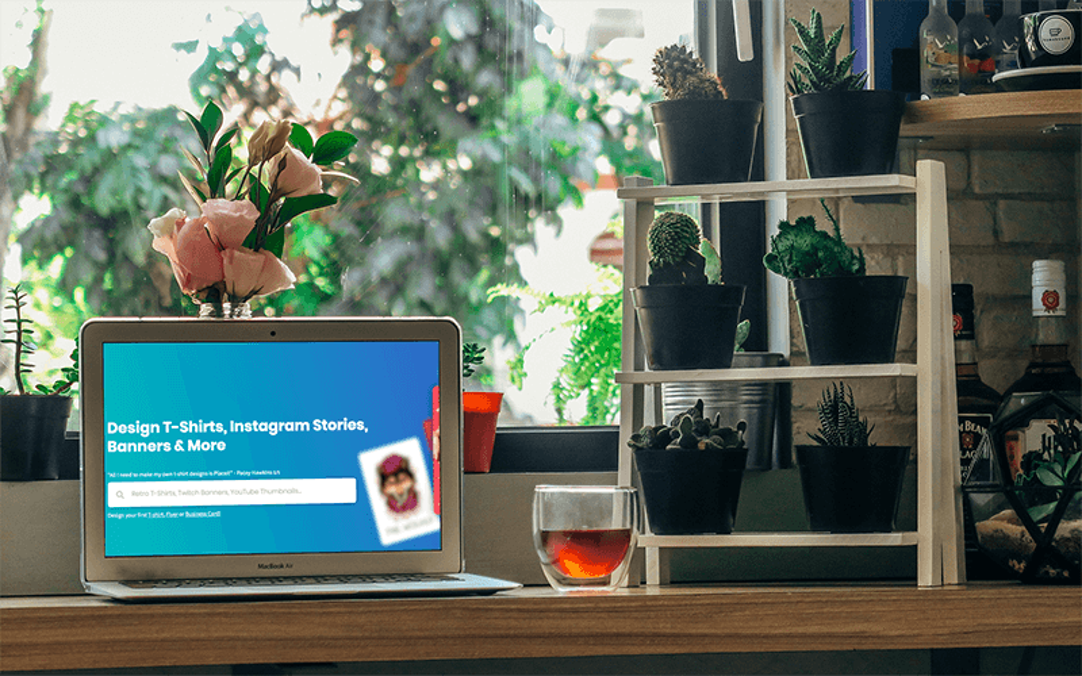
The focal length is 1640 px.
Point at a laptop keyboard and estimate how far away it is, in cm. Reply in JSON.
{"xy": [290, 582], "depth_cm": 139.0}
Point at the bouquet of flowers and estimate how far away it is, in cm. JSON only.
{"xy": [245, 207], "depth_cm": 146.3}
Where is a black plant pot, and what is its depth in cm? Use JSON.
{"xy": [848, 131], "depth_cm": 144.7}
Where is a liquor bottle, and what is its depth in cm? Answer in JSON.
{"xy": [970, 379], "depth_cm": 153.1}
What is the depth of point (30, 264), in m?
1.630
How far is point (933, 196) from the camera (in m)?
1.447
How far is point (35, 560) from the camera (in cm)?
150.1
